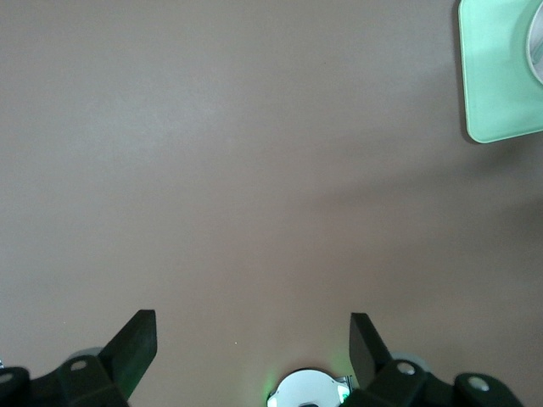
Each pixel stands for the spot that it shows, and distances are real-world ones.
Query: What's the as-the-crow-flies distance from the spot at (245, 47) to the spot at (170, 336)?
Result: Straight line: 23.7 in.
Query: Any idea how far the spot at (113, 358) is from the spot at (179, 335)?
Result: About 25.7 in, straight-line.
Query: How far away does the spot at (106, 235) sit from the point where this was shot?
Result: 25.7 in or so.
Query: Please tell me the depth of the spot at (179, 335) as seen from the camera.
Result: About 27.9 in.
